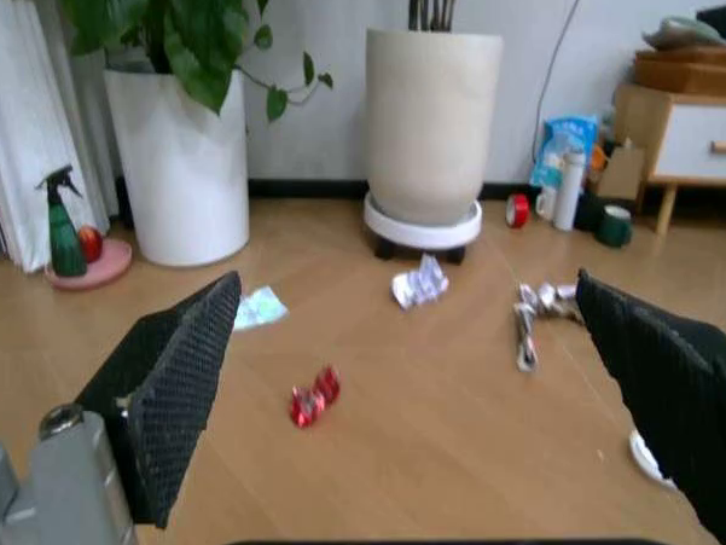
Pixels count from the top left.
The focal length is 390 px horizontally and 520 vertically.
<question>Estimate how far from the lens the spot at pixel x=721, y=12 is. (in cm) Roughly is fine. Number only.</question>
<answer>130</answer>
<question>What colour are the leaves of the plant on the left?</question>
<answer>Green</answer>
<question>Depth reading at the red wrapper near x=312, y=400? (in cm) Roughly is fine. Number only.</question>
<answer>73</answer>
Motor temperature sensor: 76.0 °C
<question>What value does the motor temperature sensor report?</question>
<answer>The motor temperature sensor reports 76.0 °C.</answer>
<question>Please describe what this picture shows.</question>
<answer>The picture shows a wooden floor with several crumpled pieces of litter between two dark gripper fingers, with large potted plants and assorted household items along the wall behind.</answer>
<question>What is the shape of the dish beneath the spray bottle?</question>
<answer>The dish is round.</answer>
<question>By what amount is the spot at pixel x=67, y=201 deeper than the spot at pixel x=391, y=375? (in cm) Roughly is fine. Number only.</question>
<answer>22</answer>
